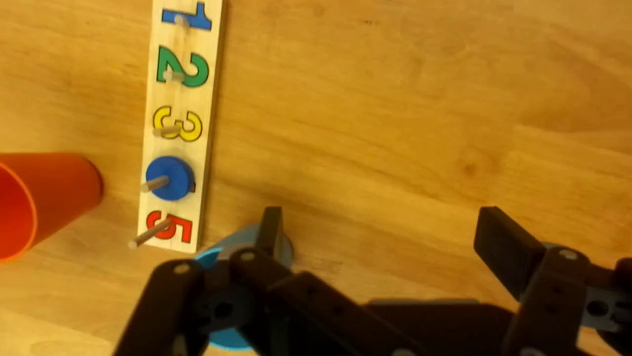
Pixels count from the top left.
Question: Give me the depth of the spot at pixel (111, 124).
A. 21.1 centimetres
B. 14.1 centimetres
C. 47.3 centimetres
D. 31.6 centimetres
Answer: D.

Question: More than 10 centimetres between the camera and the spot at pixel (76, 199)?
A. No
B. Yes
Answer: B.

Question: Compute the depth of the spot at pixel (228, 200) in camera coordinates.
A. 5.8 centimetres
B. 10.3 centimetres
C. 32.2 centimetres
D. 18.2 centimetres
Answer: C.

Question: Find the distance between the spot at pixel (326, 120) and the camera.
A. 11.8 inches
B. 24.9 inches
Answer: A.

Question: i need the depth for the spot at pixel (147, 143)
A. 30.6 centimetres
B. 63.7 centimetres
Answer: A.

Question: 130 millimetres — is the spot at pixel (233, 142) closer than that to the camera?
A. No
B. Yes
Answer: A.

